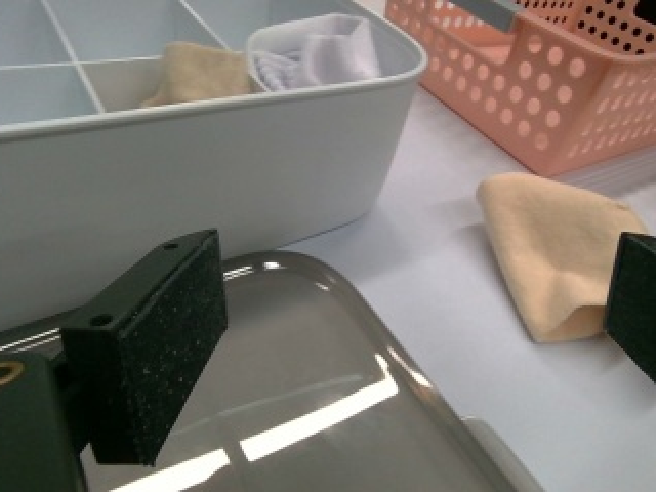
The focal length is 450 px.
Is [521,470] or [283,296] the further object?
[283,296]

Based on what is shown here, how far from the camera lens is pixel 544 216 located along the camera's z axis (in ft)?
0.643

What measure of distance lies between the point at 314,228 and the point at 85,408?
0.462 feet

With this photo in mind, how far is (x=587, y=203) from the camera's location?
190mm

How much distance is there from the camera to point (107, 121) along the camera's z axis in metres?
0.117

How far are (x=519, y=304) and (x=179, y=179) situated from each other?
0.478 ft

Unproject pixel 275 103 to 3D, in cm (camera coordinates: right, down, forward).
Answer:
(-1.6, -4.4, 13.9)

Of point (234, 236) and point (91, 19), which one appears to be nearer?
point (234, 236)

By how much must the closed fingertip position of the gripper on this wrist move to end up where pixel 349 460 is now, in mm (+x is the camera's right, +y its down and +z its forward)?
(-14, 59, 25)

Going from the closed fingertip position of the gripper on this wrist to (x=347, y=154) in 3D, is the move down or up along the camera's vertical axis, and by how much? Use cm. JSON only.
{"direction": "up", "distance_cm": 4.3}

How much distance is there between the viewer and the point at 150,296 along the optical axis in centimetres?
7.2

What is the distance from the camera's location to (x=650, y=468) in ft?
0.485

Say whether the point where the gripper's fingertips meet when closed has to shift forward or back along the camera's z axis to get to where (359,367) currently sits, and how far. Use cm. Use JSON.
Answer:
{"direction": "forward", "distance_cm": 4.7}

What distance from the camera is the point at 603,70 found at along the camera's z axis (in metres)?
0.215

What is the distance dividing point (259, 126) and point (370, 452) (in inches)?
4.25

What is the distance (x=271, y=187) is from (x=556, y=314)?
0.126 metres

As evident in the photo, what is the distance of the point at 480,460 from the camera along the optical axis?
138 mm

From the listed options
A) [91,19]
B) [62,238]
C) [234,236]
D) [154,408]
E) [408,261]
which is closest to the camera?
[154,408]

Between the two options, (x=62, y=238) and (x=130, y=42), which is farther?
(x=130, y=42)

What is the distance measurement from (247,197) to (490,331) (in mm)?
113

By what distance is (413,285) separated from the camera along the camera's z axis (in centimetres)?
19.6

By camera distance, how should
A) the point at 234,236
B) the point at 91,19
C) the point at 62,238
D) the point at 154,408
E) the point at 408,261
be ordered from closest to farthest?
the point at 154,408 < the point at 62,238 < the point at 234,236 < the point at 408,261 < the point at 91,19

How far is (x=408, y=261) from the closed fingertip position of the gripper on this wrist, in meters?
0.096

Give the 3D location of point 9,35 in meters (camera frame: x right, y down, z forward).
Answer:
(-0.151, -0.100, 0.227)

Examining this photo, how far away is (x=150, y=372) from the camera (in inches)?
2.78

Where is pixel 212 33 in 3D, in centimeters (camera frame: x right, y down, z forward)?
(-5.5, -10.1, 21.8)

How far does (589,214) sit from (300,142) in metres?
0.131
